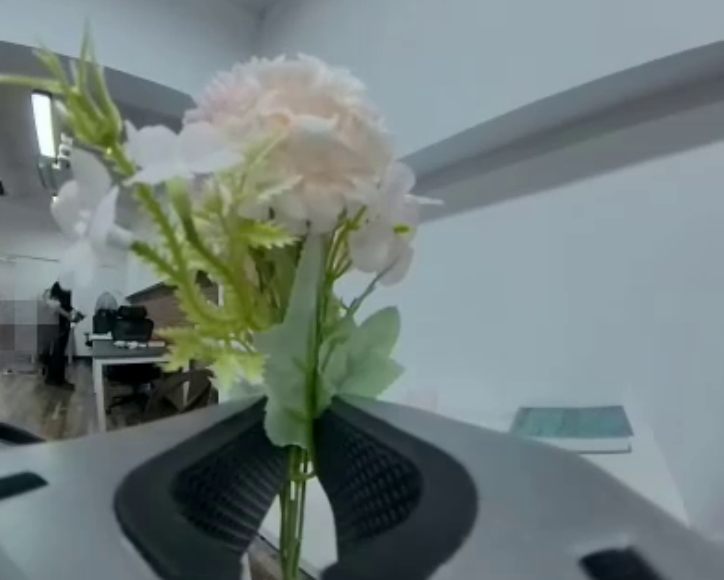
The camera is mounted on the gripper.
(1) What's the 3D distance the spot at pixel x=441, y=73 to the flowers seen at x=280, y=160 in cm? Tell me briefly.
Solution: Just about 84.4 cm.
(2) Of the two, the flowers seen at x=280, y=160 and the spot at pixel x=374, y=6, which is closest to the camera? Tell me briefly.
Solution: The flowers seen at x=280, y=160.
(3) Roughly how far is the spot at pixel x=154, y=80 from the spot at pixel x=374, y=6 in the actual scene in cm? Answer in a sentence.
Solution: The distance is about 105.6 cm.
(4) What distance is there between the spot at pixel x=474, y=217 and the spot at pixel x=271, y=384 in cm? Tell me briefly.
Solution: Roughly 81.8 cm.
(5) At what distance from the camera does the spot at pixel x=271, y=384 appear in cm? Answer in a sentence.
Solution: That's 9.5 cm.
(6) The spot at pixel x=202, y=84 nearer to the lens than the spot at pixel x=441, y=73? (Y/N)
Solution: N
